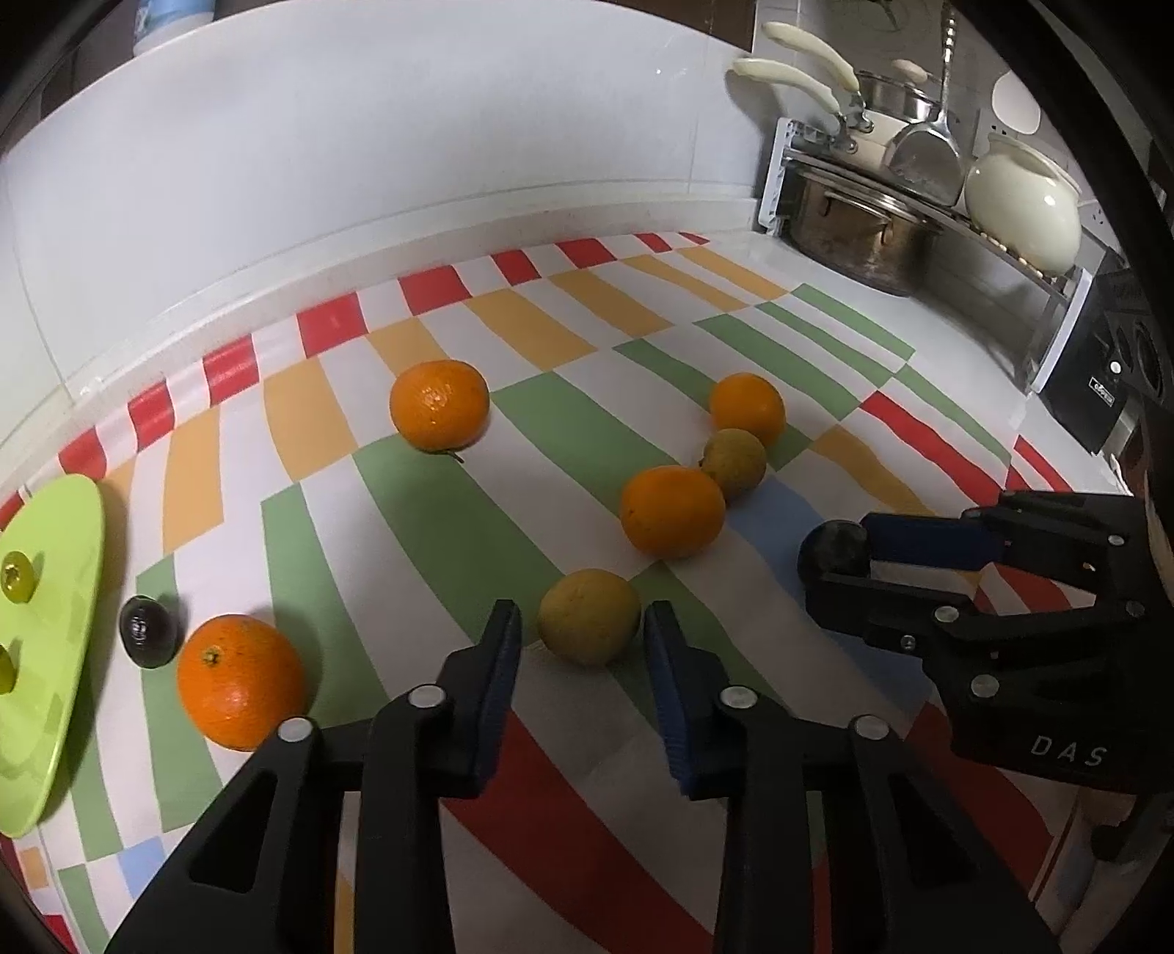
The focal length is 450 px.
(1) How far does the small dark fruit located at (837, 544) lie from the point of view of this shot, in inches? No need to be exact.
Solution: 5in
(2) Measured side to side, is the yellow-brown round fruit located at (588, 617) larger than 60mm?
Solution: nope
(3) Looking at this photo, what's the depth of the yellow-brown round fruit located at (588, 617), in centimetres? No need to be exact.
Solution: 12cm
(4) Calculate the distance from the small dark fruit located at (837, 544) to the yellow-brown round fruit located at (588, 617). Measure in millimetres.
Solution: 86mm
